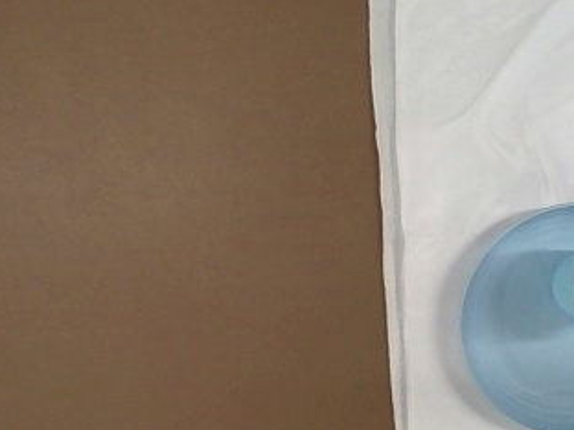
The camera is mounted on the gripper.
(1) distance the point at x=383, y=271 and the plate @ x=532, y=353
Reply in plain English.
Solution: I'd say 0.146 meters.
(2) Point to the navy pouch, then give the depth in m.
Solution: No navy pouch in view, so I can't say.
